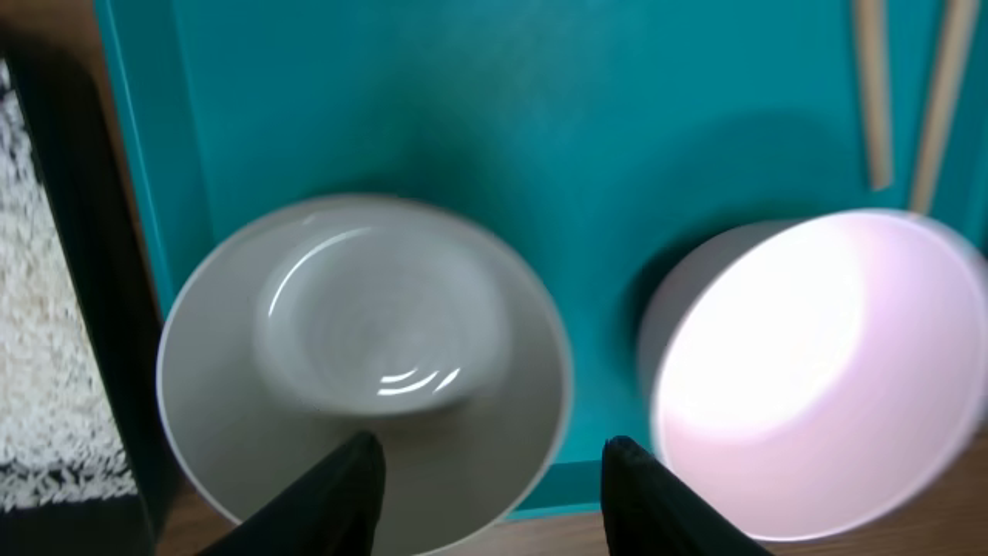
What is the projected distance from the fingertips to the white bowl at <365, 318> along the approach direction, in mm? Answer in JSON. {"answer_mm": 91}
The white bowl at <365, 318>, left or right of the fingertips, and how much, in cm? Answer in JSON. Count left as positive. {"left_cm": 4.8}
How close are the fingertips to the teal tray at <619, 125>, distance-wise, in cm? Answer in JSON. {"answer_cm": 13.1}
